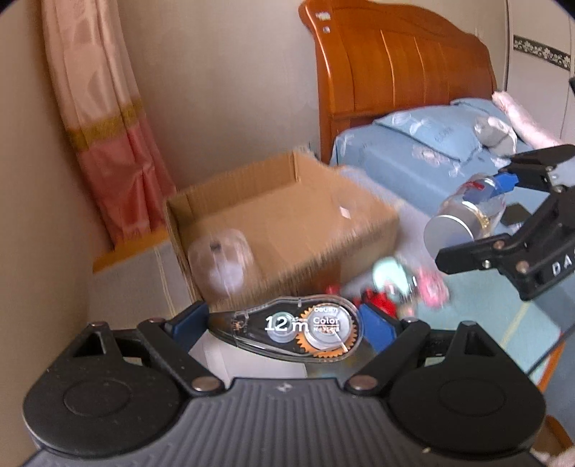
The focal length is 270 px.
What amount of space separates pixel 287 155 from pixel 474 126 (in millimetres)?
1008

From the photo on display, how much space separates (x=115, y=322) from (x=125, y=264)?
4.65 inches

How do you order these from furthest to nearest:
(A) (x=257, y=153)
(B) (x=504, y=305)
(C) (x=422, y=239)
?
(A) (x=257, y=153) > (C) (x=422, y=239) > (B) (x=504, y=305)

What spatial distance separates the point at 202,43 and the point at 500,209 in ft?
3.404

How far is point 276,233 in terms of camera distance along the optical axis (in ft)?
1.304

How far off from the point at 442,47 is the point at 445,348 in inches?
69.21

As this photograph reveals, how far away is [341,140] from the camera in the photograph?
100.0cm

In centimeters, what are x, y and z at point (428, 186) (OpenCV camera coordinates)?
(42.4, -16.1, 69.7)

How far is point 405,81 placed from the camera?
3.374ft

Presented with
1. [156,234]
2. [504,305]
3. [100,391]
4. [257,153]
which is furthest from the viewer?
[257,153]

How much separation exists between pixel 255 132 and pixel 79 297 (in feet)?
3.064

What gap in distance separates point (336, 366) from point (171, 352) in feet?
0.639

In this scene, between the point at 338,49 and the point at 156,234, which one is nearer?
the point at 156,234

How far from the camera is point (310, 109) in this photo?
1.119 metres

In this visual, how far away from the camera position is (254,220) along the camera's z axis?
429 mm

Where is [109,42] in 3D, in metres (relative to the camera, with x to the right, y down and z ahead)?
(-0.401, -0.455, 0.382)

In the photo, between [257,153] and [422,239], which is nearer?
[422,239]

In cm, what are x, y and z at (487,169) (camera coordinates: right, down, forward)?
(74.4, -26.5, 74.6)

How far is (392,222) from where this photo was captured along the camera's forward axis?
29.8 centimetres

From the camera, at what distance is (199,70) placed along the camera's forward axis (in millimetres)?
817

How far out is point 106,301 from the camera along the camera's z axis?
32.9 cm

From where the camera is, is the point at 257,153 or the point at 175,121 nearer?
the point at 175,121

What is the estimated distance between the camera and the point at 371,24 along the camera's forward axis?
853mm
